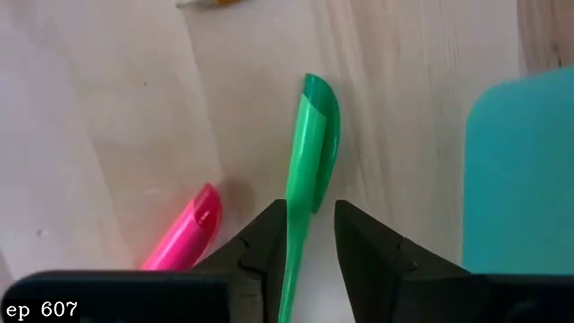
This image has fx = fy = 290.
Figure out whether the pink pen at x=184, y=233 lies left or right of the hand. left
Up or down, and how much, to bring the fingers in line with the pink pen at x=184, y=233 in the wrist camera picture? down 7 millimeters
